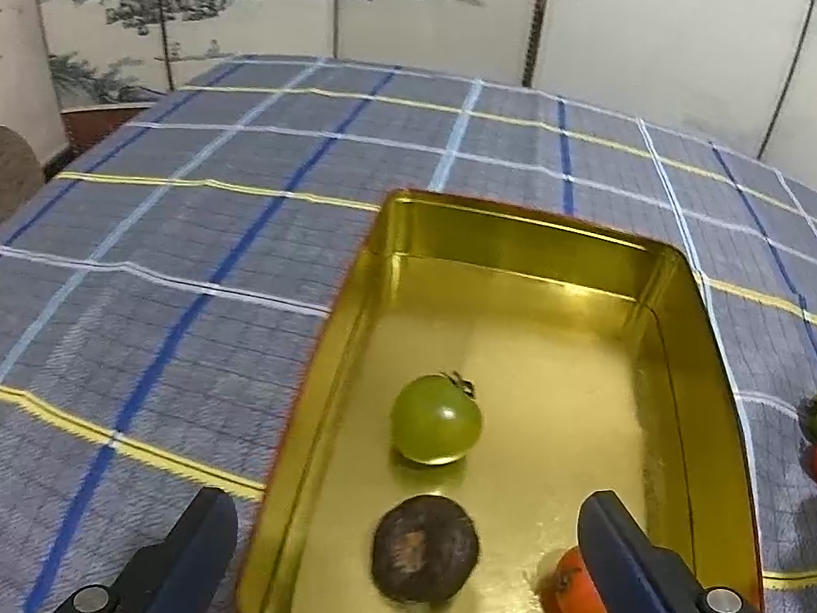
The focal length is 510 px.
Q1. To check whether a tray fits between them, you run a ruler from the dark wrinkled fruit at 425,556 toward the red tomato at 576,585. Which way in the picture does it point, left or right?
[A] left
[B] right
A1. B

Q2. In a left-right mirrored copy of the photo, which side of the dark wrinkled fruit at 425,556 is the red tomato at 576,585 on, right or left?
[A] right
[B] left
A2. B

